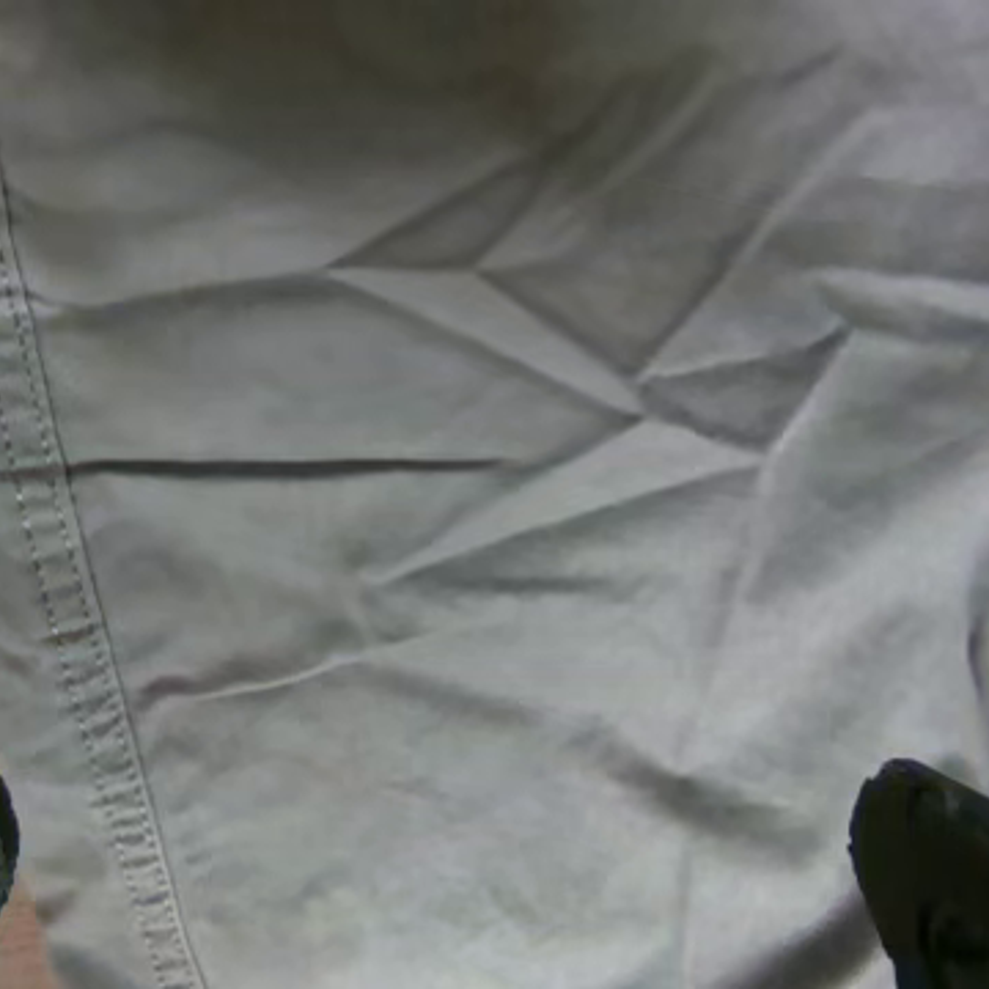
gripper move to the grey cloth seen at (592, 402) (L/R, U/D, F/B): right: 3.2 cm, then up: 0.7 cm, then forward: 10.7 cm
